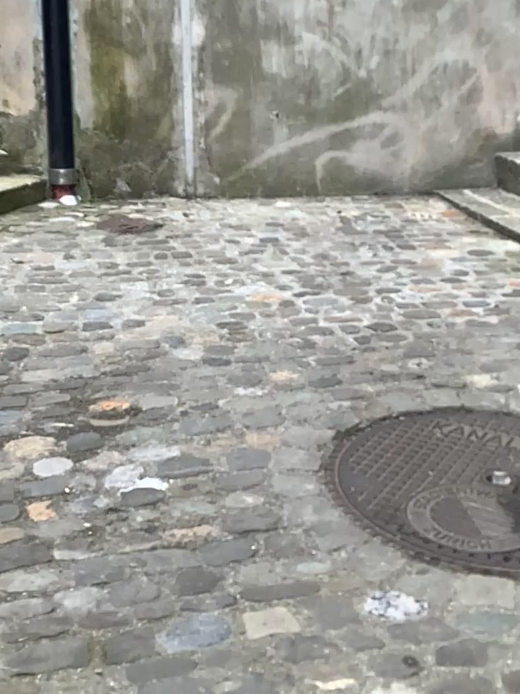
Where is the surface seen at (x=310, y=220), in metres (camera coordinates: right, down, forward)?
(0.21, -0.52, 4.28)

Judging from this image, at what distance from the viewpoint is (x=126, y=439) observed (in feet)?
7.94

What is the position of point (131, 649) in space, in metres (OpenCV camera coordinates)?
(-0.20, 0.47, 1.72)

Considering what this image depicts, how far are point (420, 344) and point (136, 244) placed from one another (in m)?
1.33

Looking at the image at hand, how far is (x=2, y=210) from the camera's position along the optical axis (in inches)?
165

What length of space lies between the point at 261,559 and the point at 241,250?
6.61 feet

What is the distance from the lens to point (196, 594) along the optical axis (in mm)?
1863

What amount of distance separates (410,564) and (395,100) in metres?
3.20

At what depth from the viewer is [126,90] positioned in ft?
14.8

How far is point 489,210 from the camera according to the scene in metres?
4.30

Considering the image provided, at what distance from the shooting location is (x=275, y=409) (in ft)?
8.42

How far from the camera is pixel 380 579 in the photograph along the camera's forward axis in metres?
1.90

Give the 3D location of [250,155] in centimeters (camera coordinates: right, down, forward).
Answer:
(-4, -86, 469)

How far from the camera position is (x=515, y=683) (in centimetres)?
162

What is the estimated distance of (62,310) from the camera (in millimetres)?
3203
